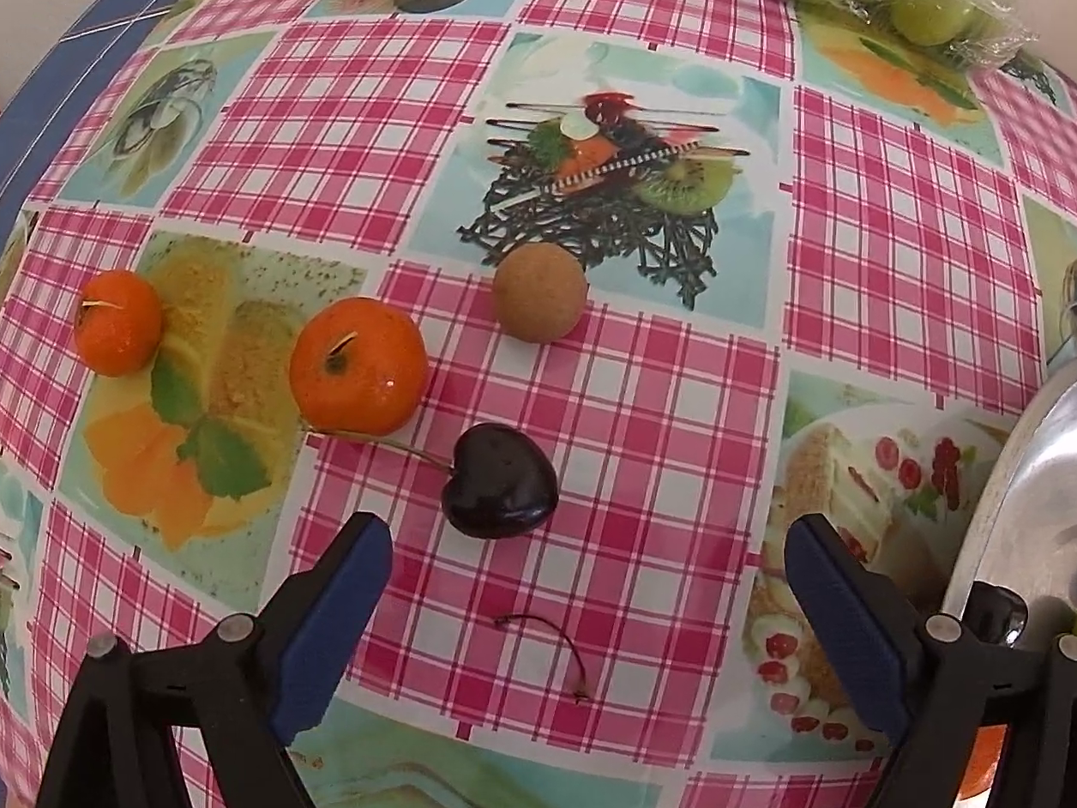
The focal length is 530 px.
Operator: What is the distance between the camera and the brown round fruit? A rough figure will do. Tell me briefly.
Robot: Looks like 5 inches.
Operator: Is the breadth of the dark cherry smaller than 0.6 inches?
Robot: no
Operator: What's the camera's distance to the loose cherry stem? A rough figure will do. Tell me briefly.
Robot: Maybe 5 inches.
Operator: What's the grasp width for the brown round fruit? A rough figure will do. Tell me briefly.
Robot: Best guess: 1 inch.
